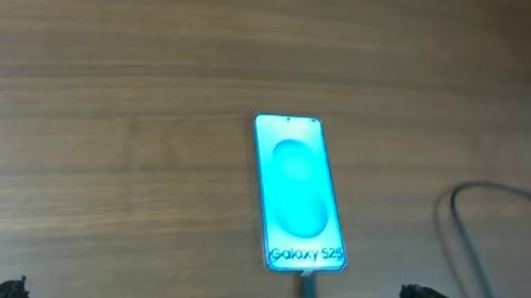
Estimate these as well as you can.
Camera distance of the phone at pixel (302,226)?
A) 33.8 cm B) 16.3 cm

A) 33.8 cm

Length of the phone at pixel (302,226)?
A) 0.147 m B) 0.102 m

A) 0.147 m

